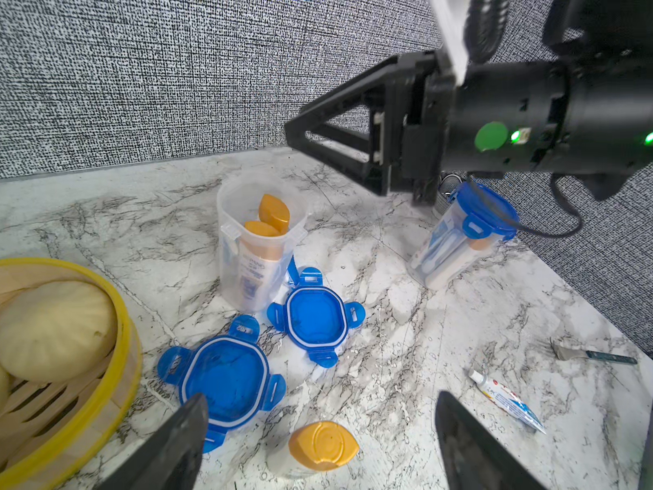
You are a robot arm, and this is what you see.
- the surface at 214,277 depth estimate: 333 millimeters
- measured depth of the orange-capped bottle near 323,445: 163 millimeters
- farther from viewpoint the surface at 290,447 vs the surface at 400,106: the surface at 290,447
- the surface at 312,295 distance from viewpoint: 359 millimeters
